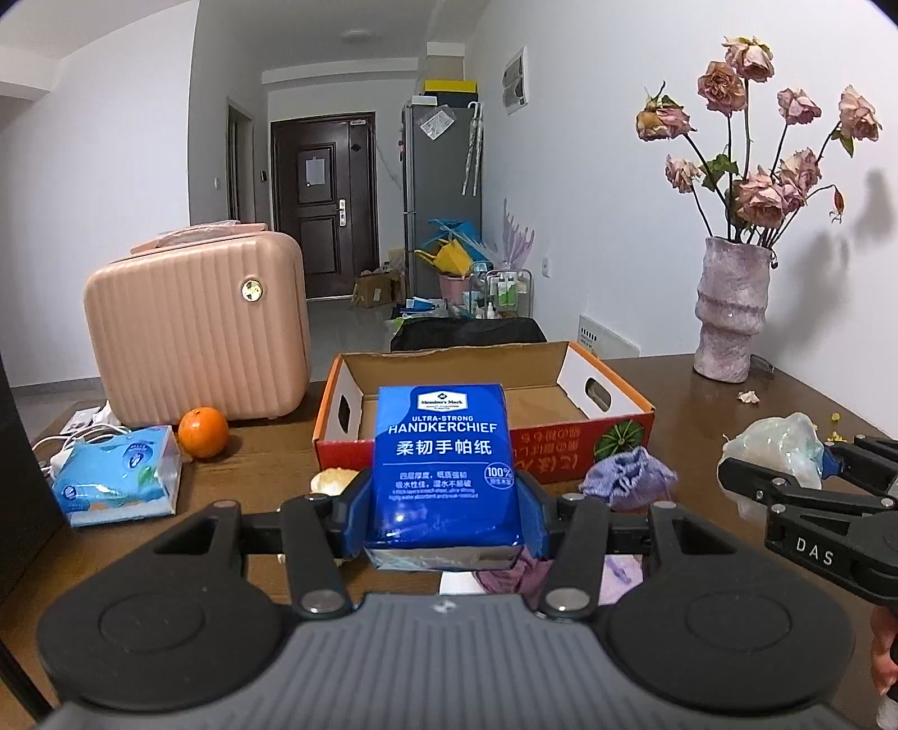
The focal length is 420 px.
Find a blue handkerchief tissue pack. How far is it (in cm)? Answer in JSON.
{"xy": [444, 466], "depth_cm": 14.2}
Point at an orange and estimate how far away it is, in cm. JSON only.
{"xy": [204, 431], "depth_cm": 41.9}
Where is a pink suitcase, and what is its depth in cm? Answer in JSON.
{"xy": [197, 332], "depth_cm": 44.2}
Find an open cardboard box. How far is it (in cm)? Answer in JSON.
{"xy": [612, 438], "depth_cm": 38.7}
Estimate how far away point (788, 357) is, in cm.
64.8
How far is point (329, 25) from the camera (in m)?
2.498
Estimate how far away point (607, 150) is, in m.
1.242
